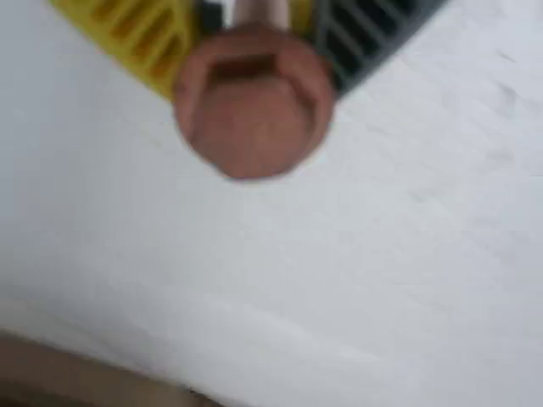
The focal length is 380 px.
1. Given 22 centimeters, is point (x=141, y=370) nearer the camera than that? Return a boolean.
False
